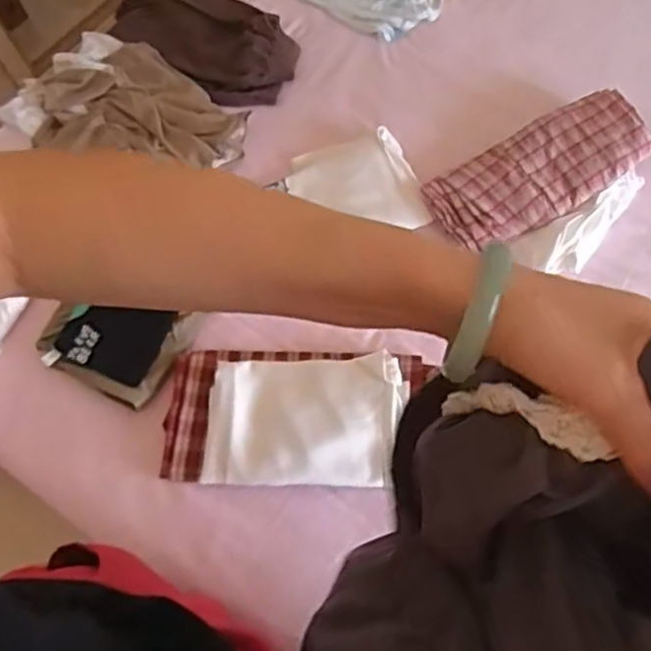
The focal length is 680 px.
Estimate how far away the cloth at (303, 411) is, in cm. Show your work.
Edges: (207, 414), (400, 418)
Actual size ≈ 24.7 cm
Size in the image = √((400 - 207)² + (418 - 414)²) = 193 px
Distance from the camera = focal length · actual size / size in the image = 680 · 24.7 / 193 = 87.0 cm
